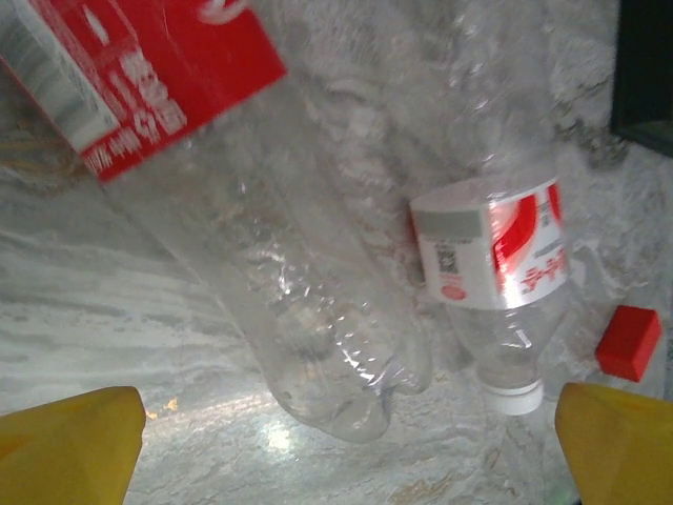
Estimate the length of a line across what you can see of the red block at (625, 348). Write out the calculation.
Actual span ≈ 6.7 cm
Edges: (613, 376), (644, 308)
Apparent span = √((644 − 613)² + (376 − 308)²) = 75 px
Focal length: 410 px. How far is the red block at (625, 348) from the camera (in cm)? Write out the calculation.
Depth = focal length × actual span / apparent span = 410 × 6.7 / 75 = 36.6 cm
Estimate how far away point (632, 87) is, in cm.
33.2
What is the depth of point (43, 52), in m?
0.083
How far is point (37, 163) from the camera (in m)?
0.125
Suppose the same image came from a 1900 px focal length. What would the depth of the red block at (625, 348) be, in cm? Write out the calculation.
Depth = focal length × actual span / apparent span = 1900 × 6.7 / 75 = 169.7 cm
